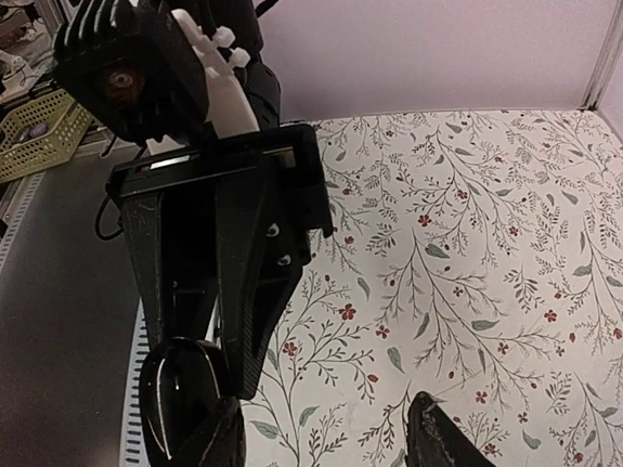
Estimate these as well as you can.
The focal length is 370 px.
Input: Depth reading at the case at [182, 398]? (in metres) A rough figure will do.
Output: 0.09
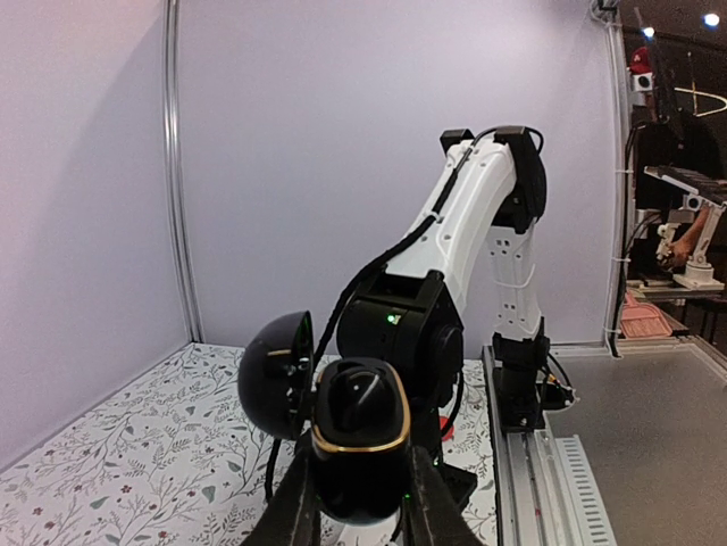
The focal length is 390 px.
Input: Depth reading at the spot at [532, 407]? (in metres) A rough figure will do.
Output: 0.55
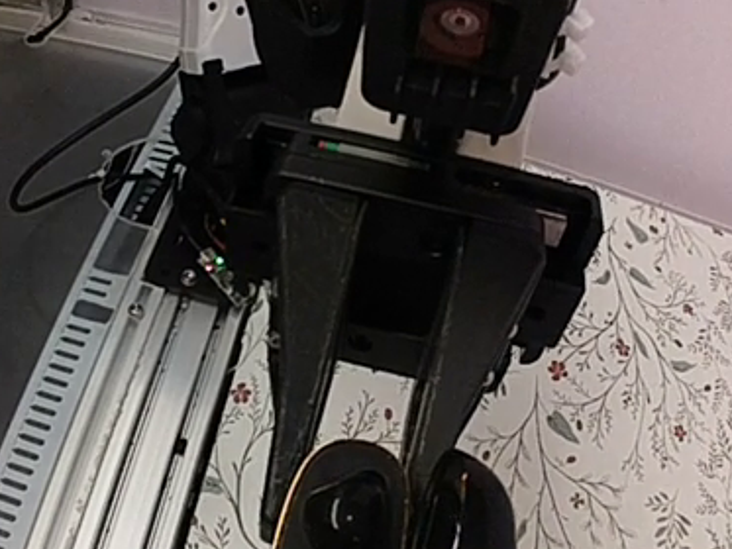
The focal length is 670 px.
Input: Depth reading at the case at [346, 530]? (in metres) A rough figure will do.
Output: 0.11
